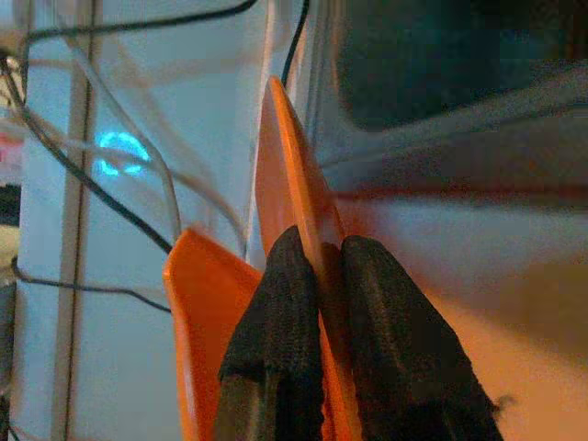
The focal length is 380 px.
By my estimate, the surface at (237, 221) is 39 centimetres from the camera.
The surface at (237, 221) lies at a distance from the surface at (332, 16) of about 21 centimetres.
The surface at (145, 109) is more remote from the camera than the surface at (332, 16) by 5 centimetres.
In the real scene, the surface at (416, 355) and the surface at (288, 348) are separated by 2 centimetres, point to point.
The segment joining the surface at (145, 109) and the surface at (116, 61) has a length of 5 centimetres.
The distance from the camera to the surface at (416, 355) is 6 centimetres.
The picture puts the surface at (288, 348) at a depth of 6 centimetres.
Between the surface at (116, 61) and the surface at (346, 255), the one lying at greater depth is the surface at (116, 61).
